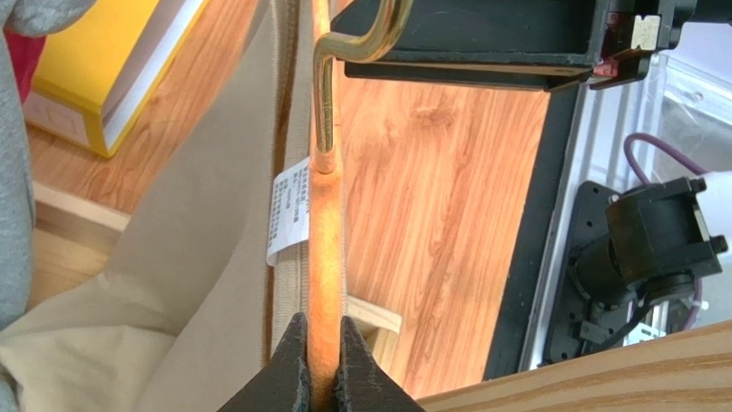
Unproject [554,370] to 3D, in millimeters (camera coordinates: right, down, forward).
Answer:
(44, 39, 140)

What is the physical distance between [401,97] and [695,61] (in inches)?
14.79

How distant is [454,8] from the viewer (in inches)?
7.29

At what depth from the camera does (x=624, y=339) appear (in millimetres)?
551

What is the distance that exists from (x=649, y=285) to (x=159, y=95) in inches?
18.10

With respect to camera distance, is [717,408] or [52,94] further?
[52,94]

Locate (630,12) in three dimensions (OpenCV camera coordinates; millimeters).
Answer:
(78, -57, 186)

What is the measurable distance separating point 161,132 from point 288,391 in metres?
0.489

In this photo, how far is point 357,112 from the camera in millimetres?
601

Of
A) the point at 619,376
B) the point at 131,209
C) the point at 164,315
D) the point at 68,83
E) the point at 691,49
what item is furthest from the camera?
the point at 691,49

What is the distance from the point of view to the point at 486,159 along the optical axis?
0.616 meters

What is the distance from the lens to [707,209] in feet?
1.470

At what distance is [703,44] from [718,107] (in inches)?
2.92

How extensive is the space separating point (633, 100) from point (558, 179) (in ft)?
0.483

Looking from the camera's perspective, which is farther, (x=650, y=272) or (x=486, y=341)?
(x=486, y=341)

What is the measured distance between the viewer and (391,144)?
1.949 ft

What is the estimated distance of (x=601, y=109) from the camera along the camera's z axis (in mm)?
678

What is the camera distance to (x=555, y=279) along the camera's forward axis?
57.0 centimetres

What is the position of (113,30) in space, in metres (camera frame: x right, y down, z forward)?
(-0.201, -0.139, 0.466)

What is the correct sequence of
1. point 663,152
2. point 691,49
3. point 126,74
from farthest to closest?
point 691,49
point 663,152
point 126,74

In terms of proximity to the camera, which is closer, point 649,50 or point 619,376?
point 619,376

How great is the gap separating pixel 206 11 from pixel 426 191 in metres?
0.288

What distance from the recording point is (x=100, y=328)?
38.9 cm
